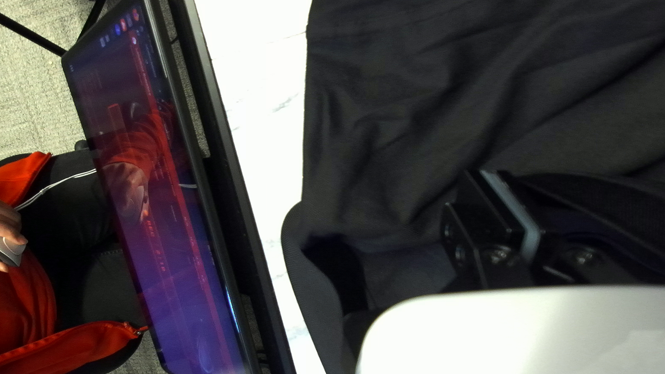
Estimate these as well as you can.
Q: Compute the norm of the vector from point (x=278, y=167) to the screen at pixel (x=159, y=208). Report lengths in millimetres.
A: 129 millimetres
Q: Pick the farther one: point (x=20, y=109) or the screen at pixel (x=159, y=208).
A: point (x=20, y=109)
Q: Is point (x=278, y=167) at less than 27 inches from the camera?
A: yes
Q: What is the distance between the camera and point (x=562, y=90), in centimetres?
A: 23.6 centimetres
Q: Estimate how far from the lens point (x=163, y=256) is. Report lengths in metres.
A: 0.380 metres
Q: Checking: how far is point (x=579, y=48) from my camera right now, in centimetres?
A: 22.7 centimetres
